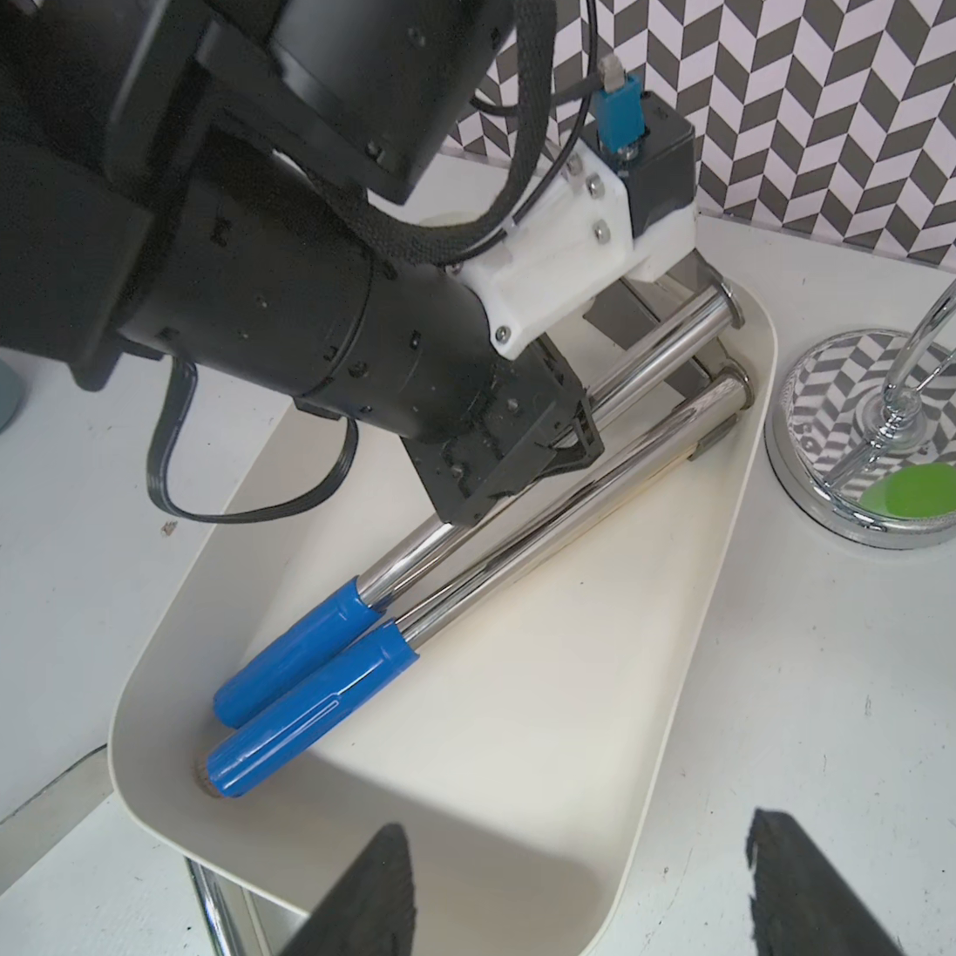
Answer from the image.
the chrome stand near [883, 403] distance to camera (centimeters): 38.3
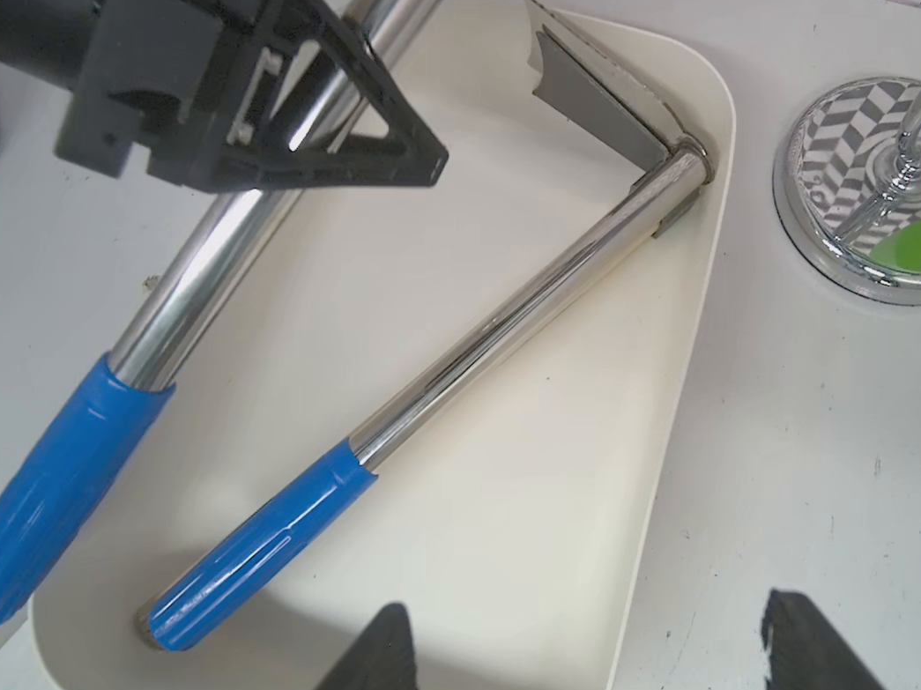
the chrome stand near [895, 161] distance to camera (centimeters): 37.6
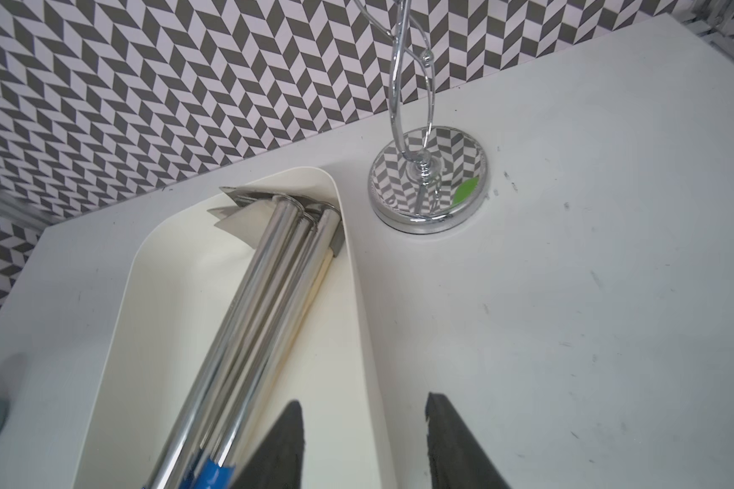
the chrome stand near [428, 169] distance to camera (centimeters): 34.0
